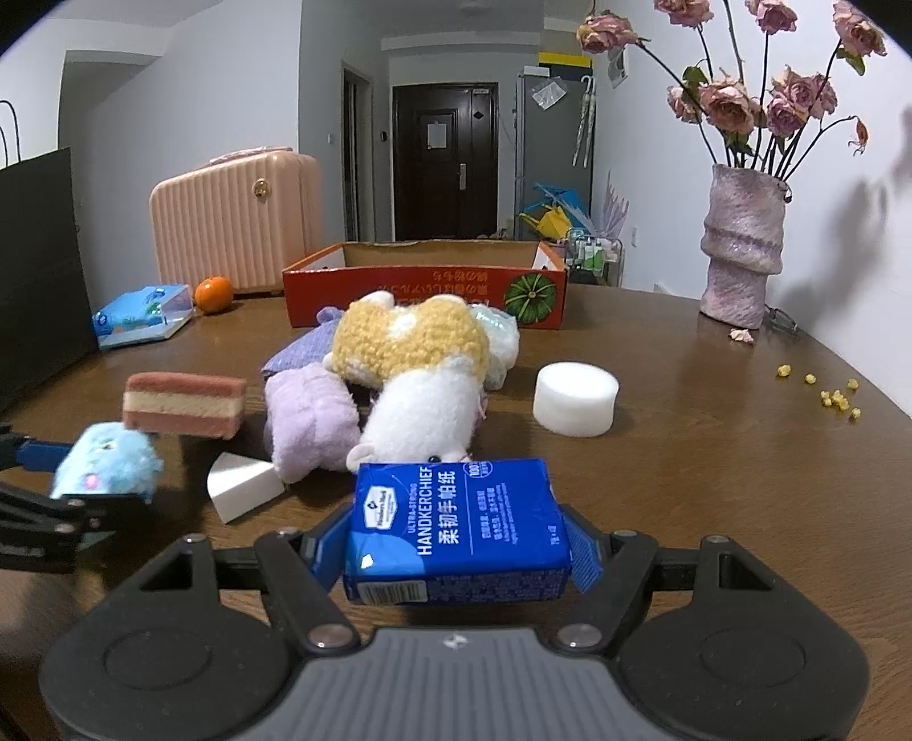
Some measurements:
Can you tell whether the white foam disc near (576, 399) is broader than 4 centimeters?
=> Yes.
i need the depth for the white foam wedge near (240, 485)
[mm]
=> ~207 millimeters.
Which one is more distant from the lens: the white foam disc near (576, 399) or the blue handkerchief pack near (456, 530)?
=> The white foam disc.
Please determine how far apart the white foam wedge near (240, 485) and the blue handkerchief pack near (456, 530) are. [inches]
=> ~5.7 inches.
